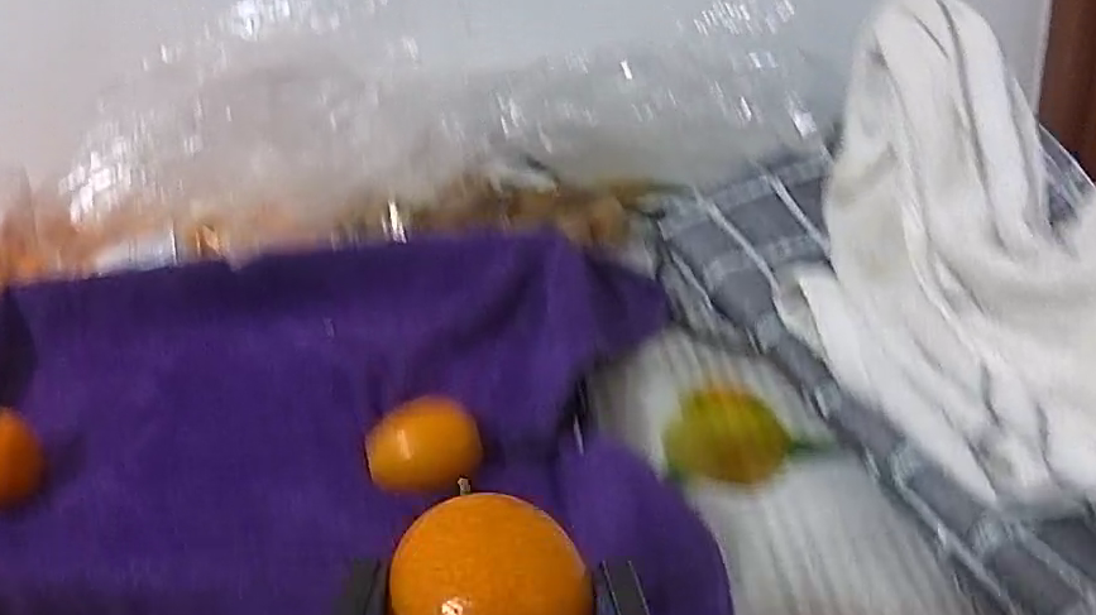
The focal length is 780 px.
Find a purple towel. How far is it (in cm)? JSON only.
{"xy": [202, 411], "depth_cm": 34.2}
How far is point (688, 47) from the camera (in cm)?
35.1
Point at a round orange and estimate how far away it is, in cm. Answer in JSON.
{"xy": [489, 587], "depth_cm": 10.3}
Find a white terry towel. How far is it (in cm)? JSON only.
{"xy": [1030, 354], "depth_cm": 22.7}
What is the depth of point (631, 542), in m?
0.223
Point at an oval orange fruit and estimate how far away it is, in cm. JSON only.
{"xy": [420, 445], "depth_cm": 27.6}
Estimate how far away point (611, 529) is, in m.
0.225
